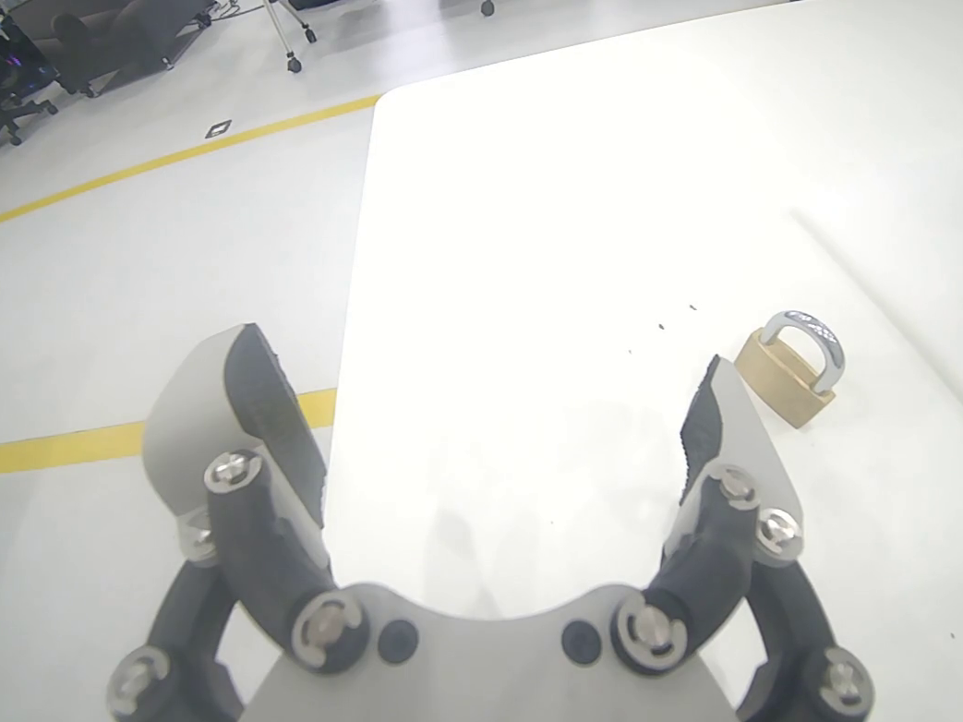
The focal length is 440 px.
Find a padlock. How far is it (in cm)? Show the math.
Pixel: (770, 365)
Endpoints: (761, 329), (832, 400)
Size in pixels = √((832 − 761)² + (400 − 329)²) = 100 px
Real size ≈ 4.4 cm
Distance from the camera = focal length × real size / size in pixels = 440 × 4.4 / 100 = 19.4 cm
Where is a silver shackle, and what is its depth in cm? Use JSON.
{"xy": [832, 351], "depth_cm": 17.5}
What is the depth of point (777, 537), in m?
0.081
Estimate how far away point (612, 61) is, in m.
0.420
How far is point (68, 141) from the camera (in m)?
2.492
